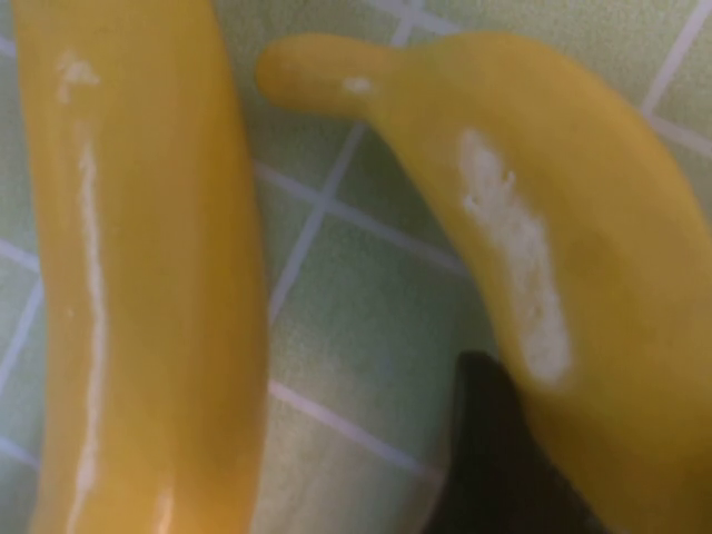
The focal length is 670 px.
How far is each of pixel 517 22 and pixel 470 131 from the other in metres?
0.043

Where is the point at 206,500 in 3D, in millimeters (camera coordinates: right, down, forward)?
(-25, 37, 115)

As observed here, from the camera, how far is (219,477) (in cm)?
11.7

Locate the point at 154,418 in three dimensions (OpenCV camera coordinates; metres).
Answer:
(-0.033, 0.022, 0.111)

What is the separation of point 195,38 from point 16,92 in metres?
0.058

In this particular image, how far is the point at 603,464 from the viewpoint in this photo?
0.321 feet

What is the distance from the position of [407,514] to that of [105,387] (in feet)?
0.229

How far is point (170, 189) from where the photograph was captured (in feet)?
0.365

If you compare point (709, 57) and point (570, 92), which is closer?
point (570, 92)

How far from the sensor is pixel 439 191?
109 mm

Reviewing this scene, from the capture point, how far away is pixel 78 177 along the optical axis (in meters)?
0.112

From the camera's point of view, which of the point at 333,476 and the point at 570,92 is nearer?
the point at 570,92

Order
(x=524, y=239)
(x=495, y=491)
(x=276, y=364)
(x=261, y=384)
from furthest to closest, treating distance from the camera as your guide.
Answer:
(x=276, y=364) > (x=261, y=384) > (x=524, y=239) > (x=495, y=491)

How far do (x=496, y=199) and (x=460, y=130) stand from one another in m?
0.012

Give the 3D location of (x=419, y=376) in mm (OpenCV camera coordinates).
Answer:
(14, 20, 142)

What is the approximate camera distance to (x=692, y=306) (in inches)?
3.72

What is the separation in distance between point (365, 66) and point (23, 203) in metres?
0.086

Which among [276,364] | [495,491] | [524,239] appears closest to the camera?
[495,491]

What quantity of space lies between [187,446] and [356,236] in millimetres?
55

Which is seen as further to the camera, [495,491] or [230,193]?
[230,193]

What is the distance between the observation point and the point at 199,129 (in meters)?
0.114

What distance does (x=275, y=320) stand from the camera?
0.477ft

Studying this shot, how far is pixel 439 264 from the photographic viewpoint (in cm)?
13.9
